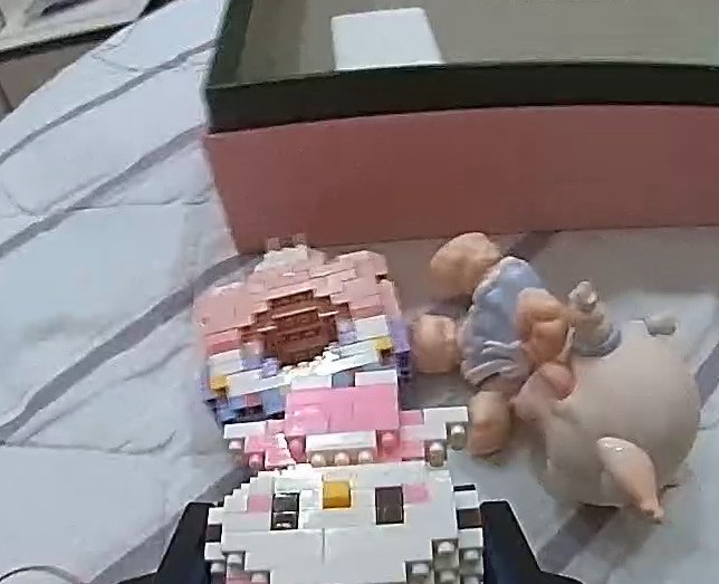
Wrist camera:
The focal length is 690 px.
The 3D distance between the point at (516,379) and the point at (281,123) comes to 9.0 centimetres.
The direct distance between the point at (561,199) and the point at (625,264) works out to 2.8 centimetres.
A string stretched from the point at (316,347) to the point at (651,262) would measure 10.8 centimetres.
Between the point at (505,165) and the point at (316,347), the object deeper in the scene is the point at (505,165).
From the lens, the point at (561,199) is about 20.0 centimetres away.
